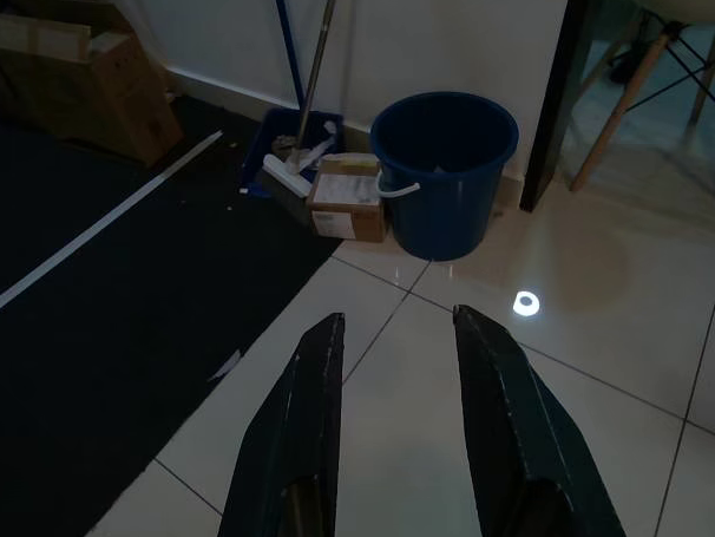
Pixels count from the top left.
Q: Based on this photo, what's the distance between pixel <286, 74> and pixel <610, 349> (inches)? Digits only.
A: 38.4
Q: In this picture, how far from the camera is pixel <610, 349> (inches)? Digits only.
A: 34.9
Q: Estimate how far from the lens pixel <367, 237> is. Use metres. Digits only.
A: 1.079
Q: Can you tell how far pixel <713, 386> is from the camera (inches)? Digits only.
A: 32.8
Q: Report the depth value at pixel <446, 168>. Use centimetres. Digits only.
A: 110.0
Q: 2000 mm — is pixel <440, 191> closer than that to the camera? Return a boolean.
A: True
